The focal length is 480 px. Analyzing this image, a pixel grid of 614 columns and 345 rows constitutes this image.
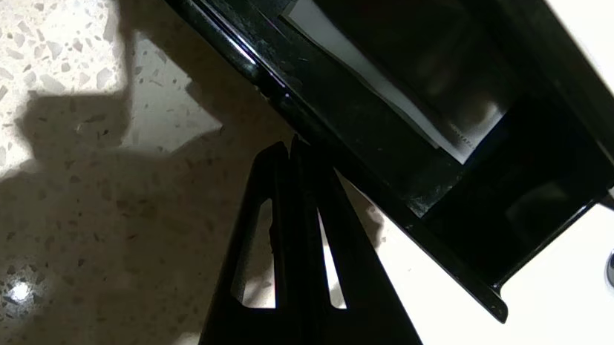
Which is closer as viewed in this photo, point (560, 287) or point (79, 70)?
point (79, 70)

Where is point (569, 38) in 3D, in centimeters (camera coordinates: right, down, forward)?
(4.7, -2.4, 9.5)

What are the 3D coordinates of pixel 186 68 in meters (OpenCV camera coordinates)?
(-0.037, -0.032, 0.146)

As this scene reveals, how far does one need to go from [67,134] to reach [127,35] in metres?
0.036

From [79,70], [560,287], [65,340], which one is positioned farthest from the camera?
[560,287]

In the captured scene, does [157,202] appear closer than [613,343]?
Yes

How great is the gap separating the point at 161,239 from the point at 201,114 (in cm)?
4.5

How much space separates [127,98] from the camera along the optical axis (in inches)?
5.69

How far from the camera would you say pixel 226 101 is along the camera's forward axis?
153mm

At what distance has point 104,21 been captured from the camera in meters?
0.136

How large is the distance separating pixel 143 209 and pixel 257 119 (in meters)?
0.048

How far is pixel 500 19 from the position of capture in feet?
0.304

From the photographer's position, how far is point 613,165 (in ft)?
0.351

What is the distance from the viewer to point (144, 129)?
0.489ft

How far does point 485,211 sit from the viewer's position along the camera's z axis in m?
0.130

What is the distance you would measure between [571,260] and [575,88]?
0.343 meters

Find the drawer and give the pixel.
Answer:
[408,185]

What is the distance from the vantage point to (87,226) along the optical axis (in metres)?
0.153
